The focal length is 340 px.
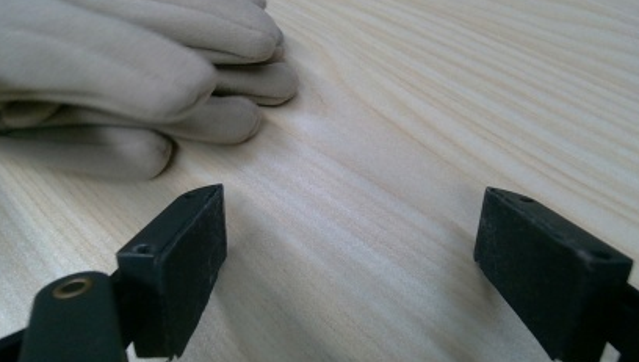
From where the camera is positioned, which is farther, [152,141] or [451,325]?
[152,141]

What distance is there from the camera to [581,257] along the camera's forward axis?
6.1cm

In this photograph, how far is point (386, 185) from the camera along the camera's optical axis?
4.67 inches

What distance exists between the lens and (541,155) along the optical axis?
0.125 m

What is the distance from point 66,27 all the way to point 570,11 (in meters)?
0.203

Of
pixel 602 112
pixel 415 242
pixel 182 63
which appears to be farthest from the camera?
pixel 602 112

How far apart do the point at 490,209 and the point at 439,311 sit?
3.5 centimetres

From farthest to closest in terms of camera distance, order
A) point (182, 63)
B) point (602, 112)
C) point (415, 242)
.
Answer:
point (602, 112) → point (415, 242) → point (182, 63)

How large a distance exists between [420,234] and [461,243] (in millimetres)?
13

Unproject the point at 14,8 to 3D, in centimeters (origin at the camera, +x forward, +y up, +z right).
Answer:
(9.1, 4.7, -8.3)

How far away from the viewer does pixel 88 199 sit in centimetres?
11.5

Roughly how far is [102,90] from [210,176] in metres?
0.042

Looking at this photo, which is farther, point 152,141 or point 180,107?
point 152,141

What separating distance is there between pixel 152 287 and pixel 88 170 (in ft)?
0.272

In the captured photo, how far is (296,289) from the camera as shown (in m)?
0.102

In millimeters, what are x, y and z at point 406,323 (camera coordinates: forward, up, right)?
(97, -41, 25)

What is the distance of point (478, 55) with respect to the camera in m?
0.148

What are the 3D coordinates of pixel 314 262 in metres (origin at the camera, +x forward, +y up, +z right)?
(0.106, -0.025, -0.002)

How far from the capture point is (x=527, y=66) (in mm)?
145

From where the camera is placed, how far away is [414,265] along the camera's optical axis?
4.15 inches

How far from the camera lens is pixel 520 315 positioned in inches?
2.99

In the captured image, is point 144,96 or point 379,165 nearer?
point 144,96
